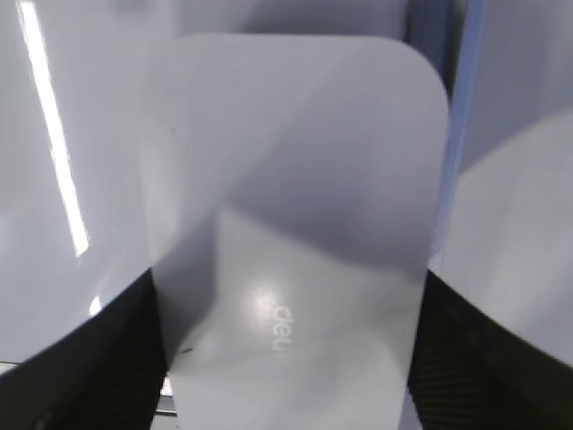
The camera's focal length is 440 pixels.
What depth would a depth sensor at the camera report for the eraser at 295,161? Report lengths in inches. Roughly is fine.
4
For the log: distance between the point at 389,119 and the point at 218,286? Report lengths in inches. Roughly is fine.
2
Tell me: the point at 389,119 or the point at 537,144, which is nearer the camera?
point at 389,119
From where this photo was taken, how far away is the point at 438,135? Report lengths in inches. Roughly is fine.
4
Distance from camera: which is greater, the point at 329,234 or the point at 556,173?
point at 556,173
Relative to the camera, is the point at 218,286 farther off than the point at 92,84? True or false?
False
